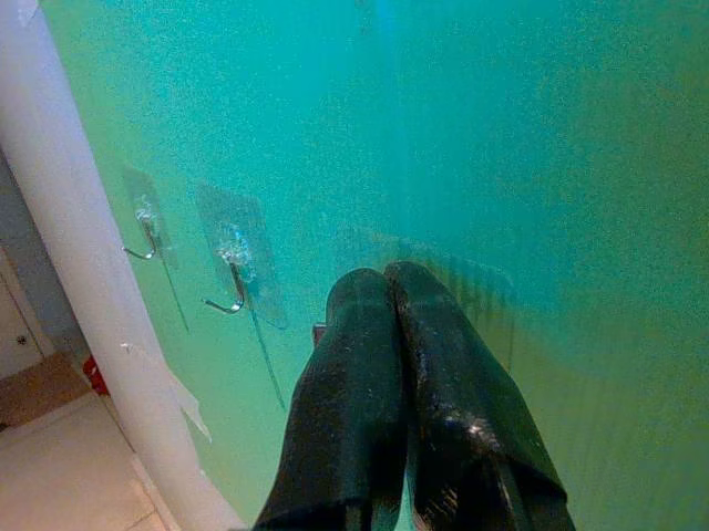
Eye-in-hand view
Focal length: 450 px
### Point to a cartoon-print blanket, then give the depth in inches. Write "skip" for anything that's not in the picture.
skip

### Pixel x=187, y=145 is how far from the camera (inches)? Just the number.
6.8

### how far apart pixel x=512, y=313 and the hooks seen at x=237, y=302
[inches] Just the number. Write "skip" for anything that's not in the picture.
5.0

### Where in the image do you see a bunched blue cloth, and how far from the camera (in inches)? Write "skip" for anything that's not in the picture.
skip

